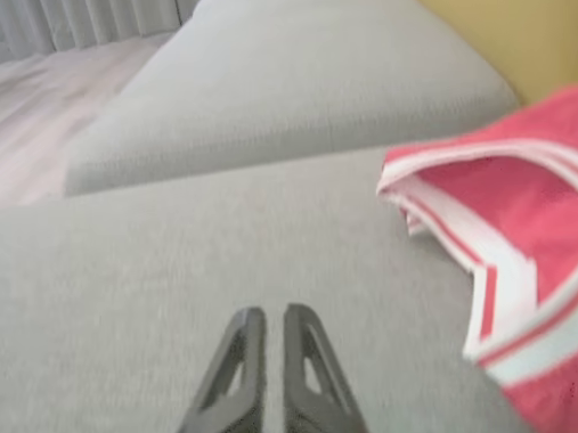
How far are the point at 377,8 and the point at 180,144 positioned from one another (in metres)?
0.54

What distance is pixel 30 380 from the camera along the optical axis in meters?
0.24

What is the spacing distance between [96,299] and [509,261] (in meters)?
0.20

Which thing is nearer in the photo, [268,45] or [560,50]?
[560,50]

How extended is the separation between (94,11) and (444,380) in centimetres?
404.5

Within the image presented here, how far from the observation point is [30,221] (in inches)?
16.33

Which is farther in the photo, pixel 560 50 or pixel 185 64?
pixel 185 64

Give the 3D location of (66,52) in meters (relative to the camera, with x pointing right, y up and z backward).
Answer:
(-1.466, 1.073, -3.766)

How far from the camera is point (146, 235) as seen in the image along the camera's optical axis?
354 mm

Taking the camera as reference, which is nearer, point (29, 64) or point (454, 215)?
point (454, 215)

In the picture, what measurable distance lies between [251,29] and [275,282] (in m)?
0.85

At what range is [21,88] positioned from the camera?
9.774 feet

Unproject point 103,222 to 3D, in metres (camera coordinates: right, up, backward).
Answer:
(-0.130, -0.004, -0.389)

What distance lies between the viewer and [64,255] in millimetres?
349

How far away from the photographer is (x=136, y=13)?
3797mm

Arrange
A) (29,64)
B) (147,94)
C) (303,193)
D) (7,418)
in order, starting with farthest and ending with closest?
1. (29,64)
2. (147,94)
3. (303,193)
4. (7,418)

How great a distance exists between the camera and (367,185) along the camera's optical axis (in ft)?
1.23

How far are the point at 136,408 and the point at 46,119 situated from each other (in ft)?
7.62

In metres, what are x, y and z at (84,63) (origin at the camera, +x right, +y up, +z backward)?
(-1.188, 0.887, -3.325)

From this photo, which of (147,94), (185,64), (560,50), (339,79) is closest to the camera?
(560,50)

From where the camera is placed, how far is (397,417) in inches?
7.97

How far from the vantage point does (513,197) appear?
0.27 metres

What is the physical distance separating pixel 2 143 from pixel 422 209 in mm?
2158
